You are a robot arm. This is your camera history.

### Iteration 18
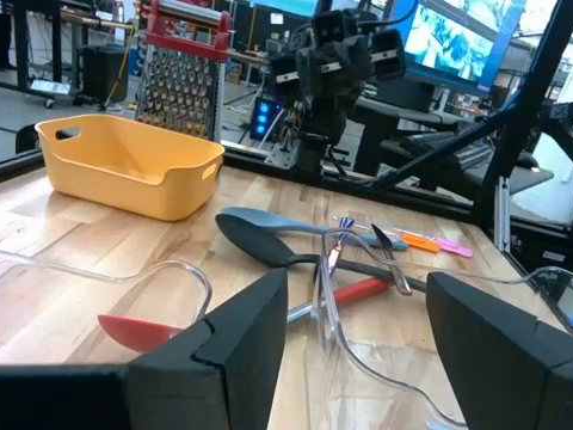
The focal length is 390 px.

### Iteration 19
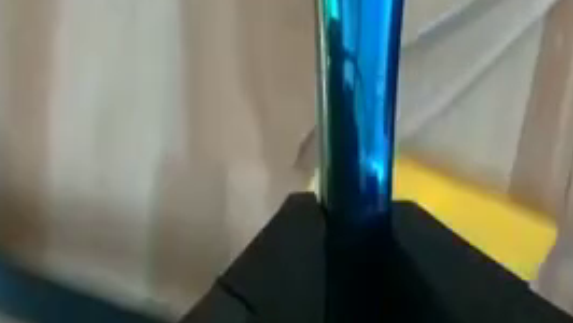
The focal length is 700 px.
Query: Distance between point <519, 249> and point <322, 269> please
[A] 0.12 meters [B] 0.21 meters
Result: A
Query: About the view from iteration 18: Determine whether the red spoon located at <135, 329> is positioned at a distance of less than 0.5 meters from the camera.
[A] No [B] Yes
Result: B
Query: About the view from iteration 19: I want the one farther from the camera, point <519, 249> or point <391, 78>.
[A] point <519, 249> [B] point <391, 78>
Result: A
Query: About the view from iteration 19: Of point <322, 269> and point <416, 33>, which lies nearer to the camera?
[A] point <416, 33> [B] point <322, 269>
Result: B
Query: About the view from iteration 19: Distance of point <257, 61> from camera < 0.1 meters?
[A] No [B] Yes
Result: A
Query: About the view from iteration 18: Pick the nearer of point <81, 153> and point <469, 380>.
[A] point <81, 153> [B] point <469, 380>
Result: B
